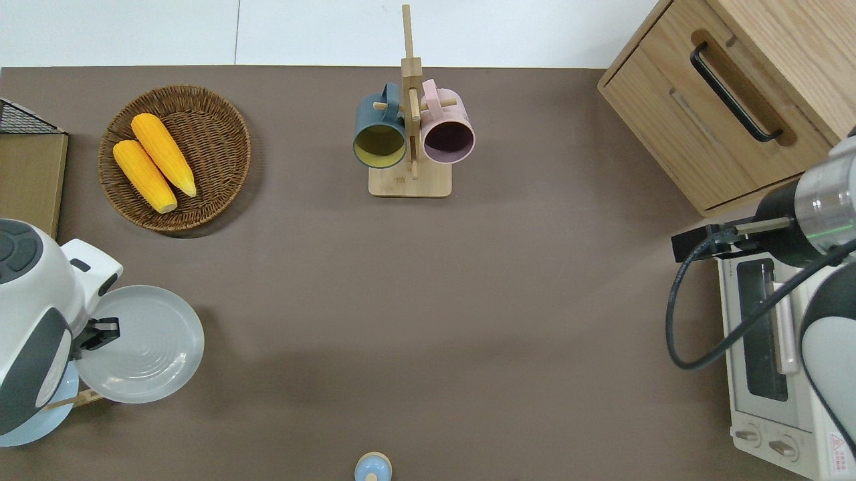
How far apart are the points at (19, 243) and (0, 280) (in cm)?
3.5
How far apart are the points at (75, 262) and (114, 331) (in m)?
0.13
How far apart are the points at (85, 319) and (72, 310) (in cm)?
4.5
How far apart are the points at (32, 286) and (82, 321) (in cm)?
14.7
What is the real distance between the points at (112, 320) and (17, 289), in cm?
27.1
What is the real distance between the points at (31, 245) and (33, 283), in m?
0.03
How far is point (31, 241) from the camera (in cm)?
39.1
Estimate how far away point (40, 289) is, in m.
0.40
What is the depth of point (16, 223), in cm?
39.6
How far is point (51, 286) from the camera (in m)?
0.41
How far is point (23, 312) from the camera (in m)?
0.39
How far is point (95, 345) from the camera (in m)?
0.62
